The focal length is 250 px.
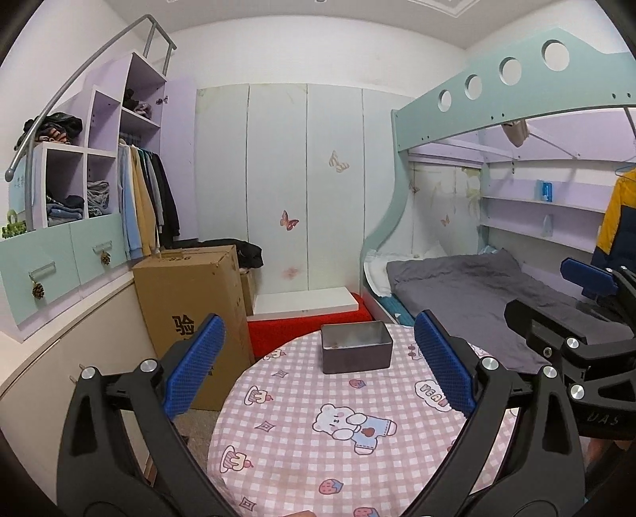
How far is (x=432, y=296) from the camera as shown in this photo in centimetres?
119.2

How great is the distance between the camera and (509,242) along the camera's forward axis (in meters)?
1.569

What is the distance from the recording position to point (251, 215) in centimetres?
155.6

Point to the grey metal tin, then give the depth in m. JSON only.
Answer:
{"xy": [356, 352], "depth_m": 0.444}

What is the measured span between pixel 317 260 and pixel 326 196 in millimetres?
438

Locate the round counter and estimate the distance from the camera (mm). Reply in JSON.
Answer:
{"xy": [301, 449], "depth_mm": 270}

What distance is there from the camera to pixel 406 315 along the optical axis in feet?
3.902

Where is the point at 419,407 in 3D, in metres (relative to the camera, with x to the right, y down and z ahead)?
(0.174, 0.283, 0.333)

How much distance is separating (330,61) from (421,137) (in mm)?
892

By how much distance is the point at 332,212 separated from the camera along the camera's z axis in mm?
1640

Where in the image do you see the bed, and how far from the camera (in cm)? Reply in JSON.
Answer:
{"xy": [472, 290], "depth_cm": 119.3}

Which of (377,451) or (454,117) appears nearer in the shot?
(377,451)

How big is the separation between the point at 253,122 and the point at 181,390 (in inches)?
65.31

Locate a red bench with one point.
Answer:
(306, 330)

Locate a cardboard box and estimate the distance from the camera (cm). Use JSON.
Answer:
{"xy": [195, 306], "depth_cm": 89.2}

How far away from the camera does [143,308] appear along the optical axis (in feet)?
2.814

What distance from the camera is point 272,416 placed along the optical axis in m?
0.336

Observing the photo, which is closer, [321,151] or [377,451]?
[377,451]

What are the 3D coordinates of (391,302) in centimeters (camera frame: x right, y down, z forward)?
(41.5, 33.2, 135.9)

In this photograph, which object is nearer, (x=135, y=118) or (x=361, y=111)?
(x=135, y=118)

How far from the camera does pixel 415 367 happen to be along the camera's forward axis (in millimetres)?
447

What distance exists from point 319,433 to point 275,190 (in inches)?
56.49
